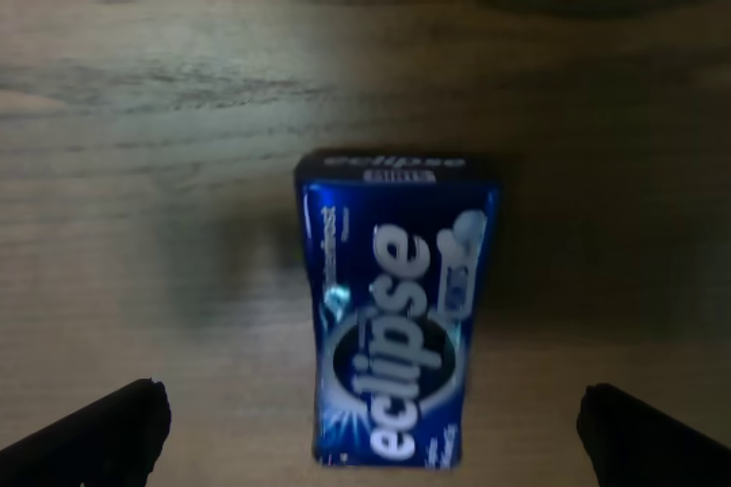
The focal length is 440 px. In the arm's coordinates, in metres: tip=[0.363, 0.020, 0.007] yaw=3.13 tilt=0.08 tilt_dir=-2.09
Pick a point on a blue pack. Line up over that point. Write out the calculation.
Blue pack: at (397, 209)
Going straight down, the gripper lands at: (379, 383)
Error right in the picture ≈ 0.003 m
Error up in the picture ≈ 0.042 m
Picture right, in the arm's axes = (cos(yaw), sin(yaw)) = (cos(3.13), sin(3.13)) = (-1.000, 0.012)
Picture up, in the arm's axes = (-sin(yaw), cos(yaw)) = (-0.012, -1.000)
Move = error right * picture right + error up * picture up = 0.003 * (-1.000, 0.012) + 0.042 * (-0.012, -1.000) = (-0.004, -0.042) m
Goal = tip + move = (0.363, 0.020) + (-0.004, -0.042) = (0.359, -0.022) m
Distance to move = sqrt((-0.004)^2 + (-0.042)^2) = 0.042 m
Lined up before moving (within 0.02 m)? 0.042 >= 0.02, so no
